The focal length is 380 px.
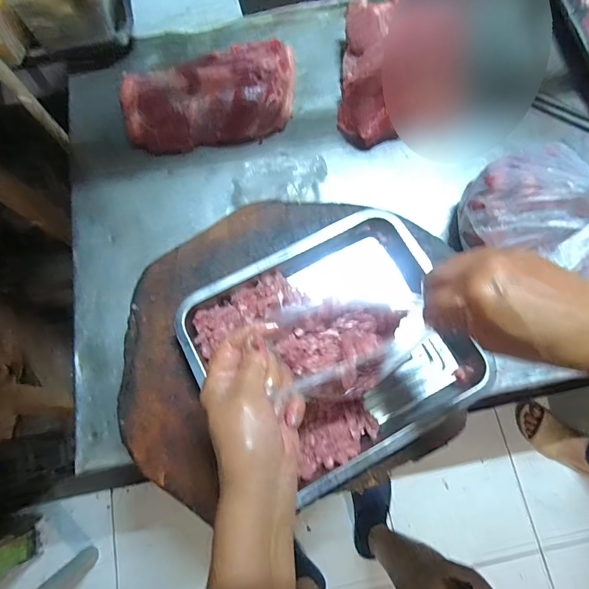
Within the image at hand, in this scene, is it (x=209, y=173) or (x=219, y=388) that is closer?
(x=219, y=388)

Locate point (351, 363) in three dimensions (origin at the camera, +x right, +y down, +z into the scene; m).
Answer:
(0.048, 0.058, 0.316)

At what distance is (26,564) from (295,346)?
1.197 m

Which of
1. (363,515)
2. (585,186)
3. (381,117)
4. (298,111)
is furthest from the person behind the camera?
(363,515)

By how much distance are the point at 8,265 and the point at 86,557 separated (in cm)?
87.9

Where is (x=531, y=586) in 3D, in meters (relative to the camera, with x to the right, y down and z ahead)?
(0.665, 0.819, 1.057)

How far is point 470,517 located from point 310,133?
1144 mm

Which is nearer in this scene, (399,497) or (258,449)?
(258,449)

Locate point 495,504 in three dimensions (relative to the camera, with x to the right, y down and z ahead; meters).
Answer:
(0.594, 0.620, 1.110)

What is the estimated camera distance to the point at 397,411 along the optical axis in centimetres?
46.6

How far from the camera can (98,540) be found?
1068 millimetres

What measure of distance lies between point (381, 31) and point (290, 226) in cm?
40.1

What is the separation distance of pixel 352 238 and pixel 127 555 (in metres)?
1.145

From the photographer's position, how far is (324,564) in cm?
103.7

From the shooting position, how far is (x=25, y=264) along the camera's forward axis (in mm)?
1186

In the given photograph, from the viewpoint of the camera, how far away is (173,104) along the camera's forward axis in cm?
64.1

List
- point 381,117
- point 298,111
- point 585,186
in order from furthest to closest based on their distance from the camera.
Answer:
point 298,111
point 381,117
point 585,186

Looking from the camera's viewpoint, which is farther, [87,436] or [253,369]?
[87,436]

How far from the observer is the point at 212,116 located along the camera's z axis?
2.042 feet

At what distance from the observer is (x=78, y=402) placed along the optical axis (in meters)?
0.537

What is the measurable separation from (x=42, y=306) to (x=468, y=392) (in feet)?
4.206

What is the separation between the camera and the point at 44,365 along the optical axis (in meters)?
1.219

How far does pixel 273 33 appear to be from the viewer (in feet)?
2.377
